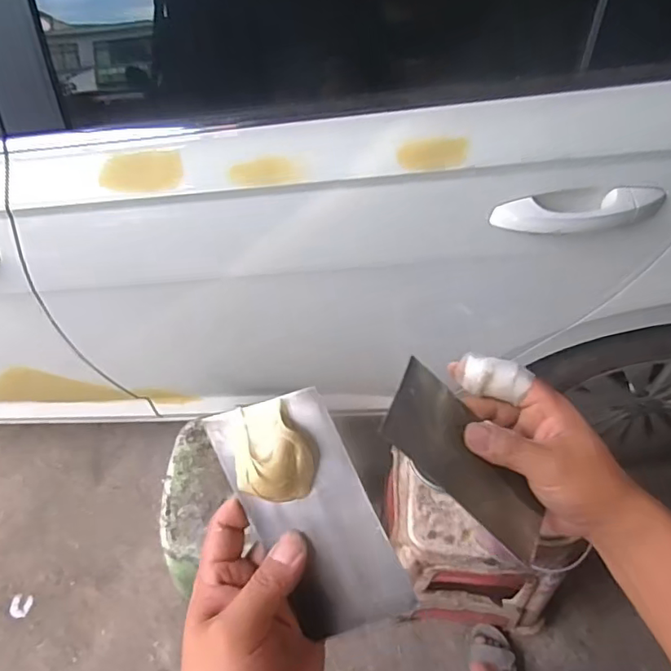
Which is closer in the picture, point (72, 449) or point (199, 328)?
point (199, 328)

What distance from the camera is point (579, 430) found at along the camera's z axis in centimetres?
34.2

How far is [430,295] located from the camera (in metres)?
1.241

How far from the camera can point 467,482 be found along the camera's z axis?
1.087ft

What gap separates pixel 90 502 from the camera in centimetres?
167.6

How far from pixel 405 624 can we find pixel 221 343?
0.845 m

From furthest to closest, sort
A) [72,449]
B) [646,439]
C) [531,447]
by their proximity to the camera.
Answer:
[72,449] → [646,439] → [531,447]

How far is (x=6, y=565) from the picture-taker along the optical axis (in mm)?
1566

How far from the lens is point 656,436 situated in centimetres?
139.4

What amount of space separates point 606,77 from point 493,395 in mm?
529

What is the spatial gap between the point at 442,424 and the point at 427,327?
94.5 cm

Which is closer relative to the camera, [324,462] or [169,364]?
[324,462]

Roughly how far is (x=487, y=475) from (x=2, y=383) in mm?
1225

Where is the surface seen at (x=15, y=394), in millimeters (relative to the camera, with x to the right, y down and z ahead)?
(-732, 137, 1232)

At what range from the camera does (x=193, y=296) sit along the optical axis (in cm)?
119.2

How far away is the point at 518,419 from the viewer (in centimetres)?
36.8

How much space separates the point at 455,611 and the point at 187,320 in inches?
35.61

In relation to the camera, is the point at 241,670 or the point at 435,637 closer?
the point at 241,670

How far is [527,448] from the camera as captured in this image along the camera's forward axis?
13.12 inches

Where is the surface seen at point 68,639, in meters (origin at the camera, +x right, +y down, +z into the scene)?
(-0.736, 0.839, 1.425)

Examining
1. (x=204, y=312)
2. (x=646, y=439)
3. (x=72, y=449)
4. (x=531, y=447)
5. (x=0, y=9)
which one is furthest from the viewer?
(x=72, y=449)

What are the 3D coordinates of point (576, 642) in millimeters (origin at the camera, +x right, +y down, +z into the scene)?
(609, 777, 1269)

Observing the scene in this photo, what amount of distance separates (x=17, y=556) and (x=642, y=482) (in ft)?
6.104
